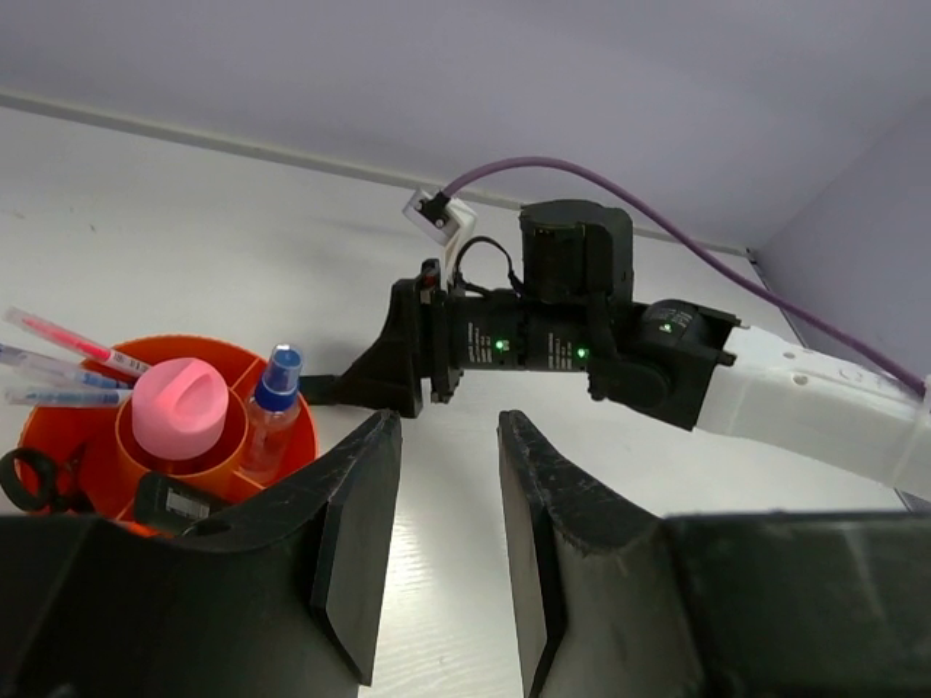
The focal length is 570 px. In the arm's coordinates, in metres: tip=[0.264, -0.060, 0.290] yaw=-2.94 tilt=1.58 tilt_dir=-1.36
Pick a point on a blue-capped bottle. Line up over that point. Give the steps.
Blue-capped bottle: pixel (272, 407)
Spot straight below the gripper: (281, 651)
Gap right in the picture ≈ -0.042 m
Gap up in the picture ≈ 0.100 m
Picture right, in the arm's axes = (cos(yaw), sin(yaw)) = (cos(-2.94), sin(-2.94)) = (-0.980, -0.200)
Picture up, in the arm's axes = (-sin(yaw), cos(yaw)) = (0.200, -0.980)
Move = gap right * picture right + gap up * picture up = -0.042 * (-0.980, -0.200) + 0.100 * (0.200, -0.980) = (0.061, -0.090) m
Target = tip + move = (0.264, -0.060) + (0.061, -0.090) = (0.325, -0.150) m
Distance to move = sqrt(0.061^2 + (-0.090)^2) = 0.109 m
Lined up before the move (within 0.02 m)? 0.109 >= 0.02, so no
